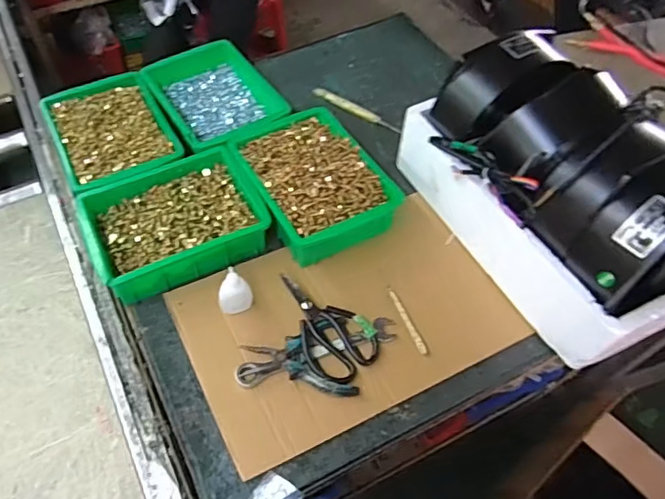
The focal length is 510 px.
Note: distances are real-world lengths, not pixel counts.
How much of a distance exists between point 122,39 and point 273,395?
217.6cm

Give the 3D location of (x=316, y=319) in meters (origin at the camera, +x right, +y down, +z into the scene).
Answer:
(-0.023, 0.095, 0.690)

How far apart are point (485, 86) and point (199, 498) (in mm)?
653

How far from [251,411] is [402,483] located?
66.9cm

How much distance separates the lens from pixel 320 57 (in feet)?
3.631

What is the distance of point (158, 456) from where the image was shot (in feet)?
1.969

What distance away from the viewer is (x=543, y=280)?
67.0 cm

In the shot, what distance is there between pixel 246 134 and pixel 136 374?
1.364ft

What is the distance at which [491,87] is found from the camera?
743 mm

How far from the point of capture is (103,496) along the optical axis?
0.570 m

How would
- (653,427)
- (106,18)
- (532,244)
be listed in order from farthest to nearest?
(106,18)
(653,427)
(532,244)

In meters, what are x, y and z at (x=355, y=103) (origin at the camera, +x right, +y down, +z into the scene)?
(0.041, -0.278, 0.995)

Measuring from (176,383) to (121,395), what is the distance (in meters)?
0.078

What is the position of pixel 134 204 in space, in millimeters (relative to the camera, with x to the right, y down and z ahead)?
(-306, -70, 762)

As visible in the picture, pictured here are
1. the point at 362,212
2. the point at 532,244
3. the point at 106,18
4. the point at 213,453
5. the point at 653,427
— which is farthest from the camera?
the point at 106,18

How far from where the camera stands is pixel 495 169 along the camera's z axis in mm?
656

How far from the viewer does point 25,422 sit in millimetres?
608

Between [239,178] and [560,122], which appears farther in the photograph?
[239,178]

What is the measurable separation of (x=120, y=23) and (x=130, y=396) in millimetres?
2116

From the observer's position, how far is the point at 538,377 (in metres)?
1.046

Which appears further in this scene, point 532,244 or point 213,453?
point 532,244

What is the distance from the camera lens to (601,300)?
609 mm
